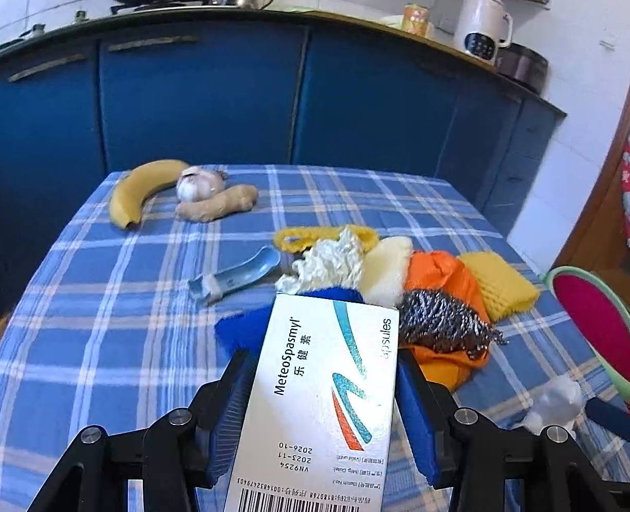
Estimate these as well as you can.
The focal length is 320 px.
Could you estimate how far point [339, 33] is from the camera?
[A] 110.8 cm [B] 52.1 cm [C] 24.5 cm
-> [B]
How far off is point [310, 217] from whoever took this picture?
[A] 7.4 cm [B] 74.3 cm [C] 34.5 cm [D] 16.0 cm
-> [C]
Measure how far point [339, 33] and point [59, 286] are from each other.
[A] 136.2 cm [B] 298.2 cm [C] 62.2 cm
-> [C]
